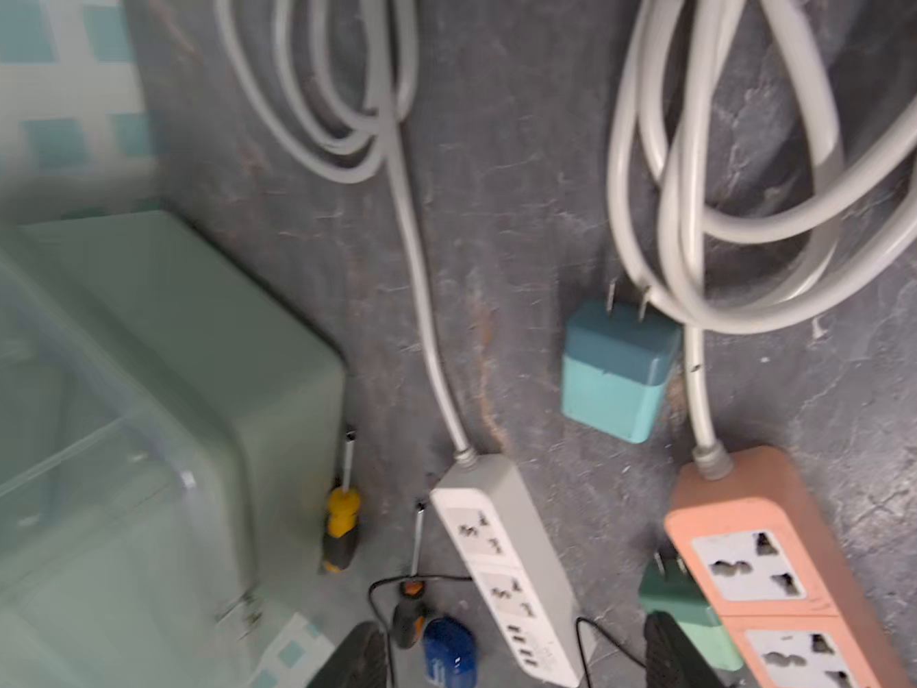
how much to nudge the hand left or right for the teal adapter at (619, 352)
Right: 4.1 centimetres.
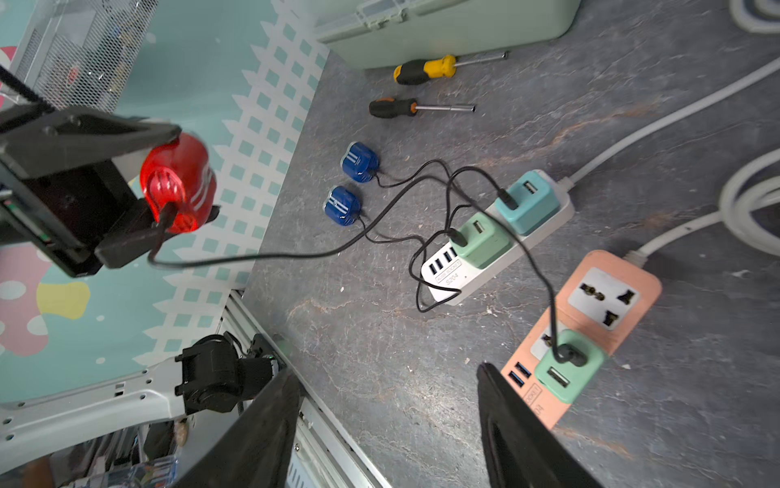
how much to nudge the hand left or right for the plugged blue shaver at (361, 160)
Left: 4.0 centimetres.
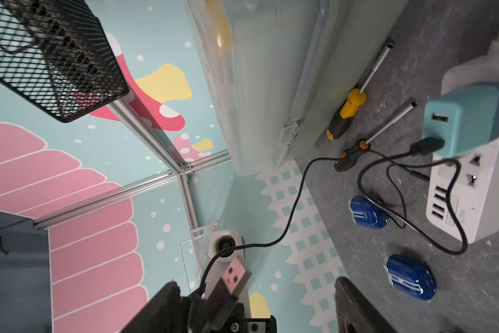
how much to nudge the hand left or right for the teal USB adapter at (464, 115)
Right: 14.2 centimetres.
